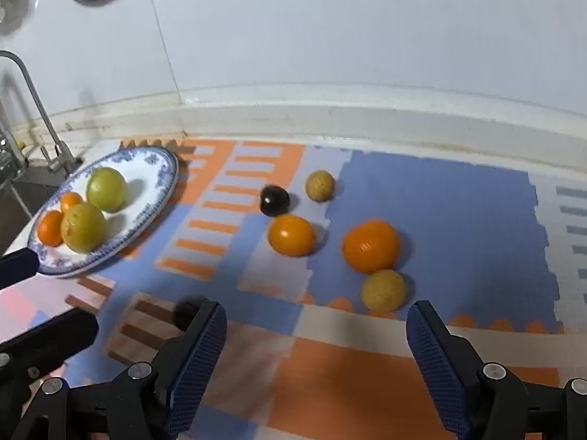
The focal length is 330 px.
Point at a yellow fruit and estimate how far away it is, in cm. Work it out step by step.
Pixel: (383, 290)
Opposite edges: (360, 297), (407, 286)
Span in the image = √((407 - 360)² + (297 - 286)²) = 48 px
Real span ≈ 3.0 cm
Depth = focal length · real span / span in the image = 330 · 3.0 / 48 = 20.6 cm
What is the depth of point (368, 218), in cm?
27.1
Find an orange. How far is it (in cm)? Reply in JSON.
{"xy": [370, 246], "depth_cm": 21.1}
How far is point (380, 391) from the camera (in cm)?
16.9
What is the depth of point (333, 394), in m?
0.171
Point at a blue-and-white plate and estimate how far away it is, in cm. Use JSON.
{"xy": [157, 181], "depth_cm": 33.5}
